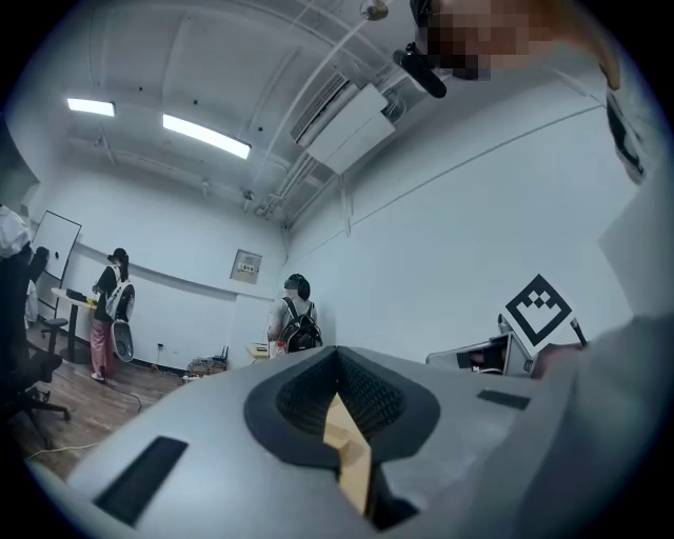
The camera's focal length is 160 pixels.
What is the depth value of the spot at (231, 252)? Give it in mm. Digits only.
2511
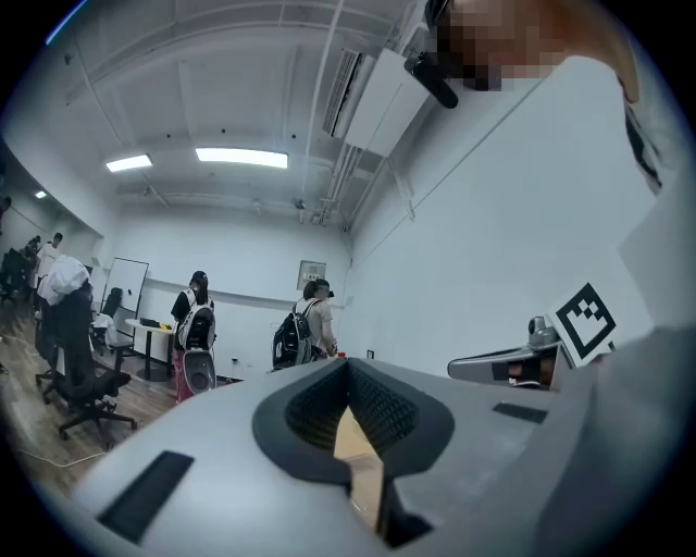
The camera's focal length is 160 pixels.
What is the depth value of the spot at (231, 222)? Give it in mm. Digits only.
2654
